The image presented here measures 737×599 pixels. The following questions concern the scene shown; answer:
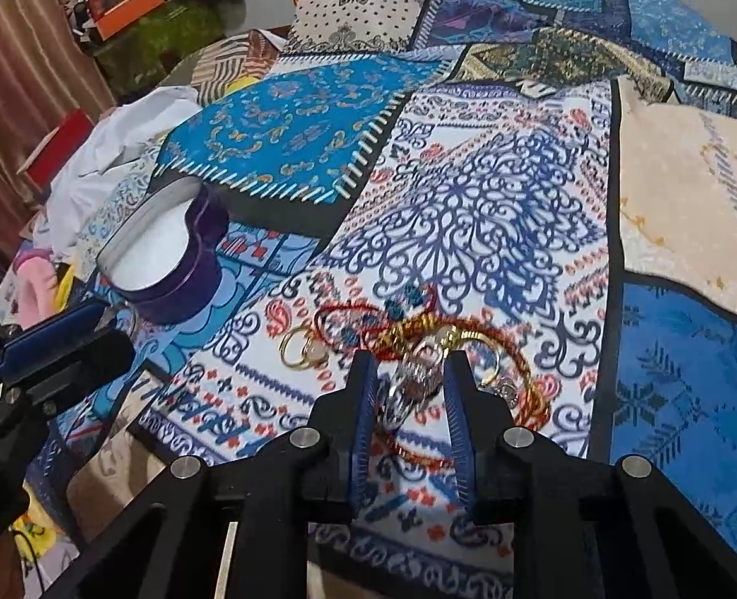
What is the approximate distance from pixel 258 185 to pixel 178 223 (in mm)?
70

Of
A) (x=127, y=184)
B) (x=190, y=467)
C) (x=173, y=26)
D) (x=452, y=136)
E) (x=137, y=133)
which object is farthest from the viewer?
(x=173, y=26)

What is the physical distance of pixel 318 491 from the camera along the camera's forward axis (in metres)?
0.070

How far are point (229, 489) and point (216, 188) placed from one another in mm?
262

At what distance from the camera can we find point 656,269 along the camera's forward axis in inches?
5.27

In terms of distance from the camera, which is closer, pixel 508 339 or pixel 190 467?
pixel 190 467

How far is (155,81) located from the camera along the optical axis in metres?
1.240

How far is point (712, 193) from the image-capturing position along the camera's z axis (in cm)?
16.9

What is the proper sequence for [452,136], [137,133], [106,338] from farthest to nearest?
[137,133], [452,136], [106,338]

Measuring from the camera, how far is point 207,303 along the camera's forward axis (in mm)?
225

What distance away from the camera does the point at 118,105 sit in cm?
138.3

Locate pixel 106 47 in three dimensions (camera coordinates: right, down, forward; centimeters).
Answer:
(-112.7, -99.3, 108.5)

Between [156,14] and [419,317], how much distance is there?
1.643 meters

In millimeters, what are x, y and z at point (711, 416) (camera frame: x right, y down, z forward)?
(118, 45, 92)

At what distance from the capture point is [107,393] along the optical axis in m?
0.194

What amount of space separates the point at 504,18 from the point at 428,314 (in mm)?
568

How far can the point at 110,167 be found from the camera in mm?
622

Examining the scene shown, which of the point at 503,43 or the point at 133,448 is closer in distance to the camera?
the point at 133,448

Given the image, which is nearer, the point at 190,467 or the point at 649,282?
the point at 190,467

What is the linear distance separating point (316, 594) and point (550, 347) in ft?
0.368

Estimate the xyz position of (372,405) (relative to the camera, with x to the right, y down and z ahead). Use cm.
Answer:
(0.1, 2.7, 9.7)

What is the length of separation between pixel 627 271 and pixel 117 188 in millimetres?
436

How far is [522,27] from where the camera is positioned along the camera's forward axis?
0.459 metres
